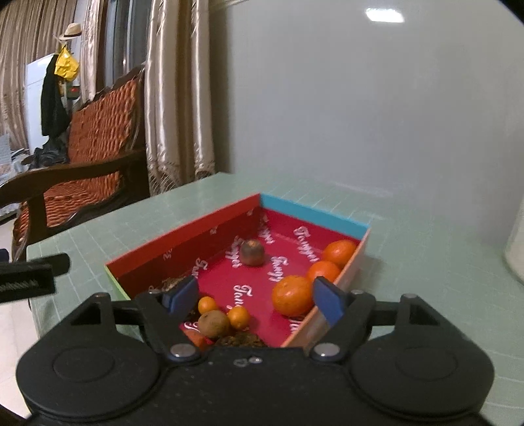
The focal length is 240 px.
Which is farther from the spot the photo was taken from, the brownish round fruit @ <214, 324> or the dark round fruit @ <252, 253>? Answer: the dark round fruit
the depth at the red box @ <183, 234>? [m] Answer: 0.263 m
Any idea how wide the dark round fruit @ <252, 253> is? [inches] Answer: 1.2 in
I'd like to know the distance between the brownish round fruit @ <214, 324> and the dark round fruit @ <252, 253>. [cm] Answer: 11.6 cm
